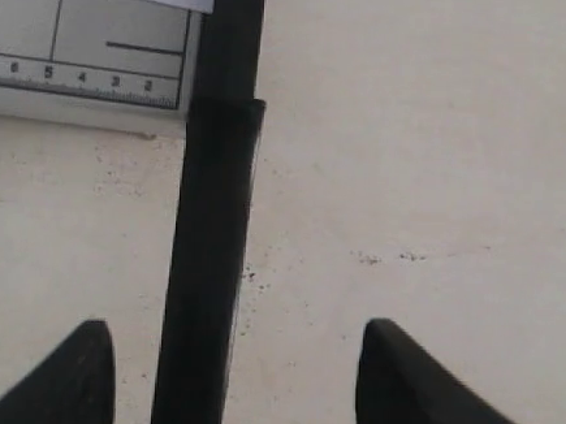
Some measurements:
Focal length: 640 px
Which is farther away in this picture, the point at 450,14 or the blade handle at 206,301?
It's the point at 450,14.
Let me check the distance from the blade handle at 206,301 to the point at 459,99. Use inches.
~7.1 in
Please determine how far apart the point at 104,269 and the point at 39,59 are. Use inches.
Roughly 2.9 in.
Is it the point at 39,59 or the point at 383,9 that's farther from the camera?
The point at 383,9 lies farther out.
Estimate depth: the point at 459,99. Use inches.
Around 9.8 in.
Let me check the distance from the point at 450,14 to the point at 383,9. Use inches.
Straight line: 1.0 in.
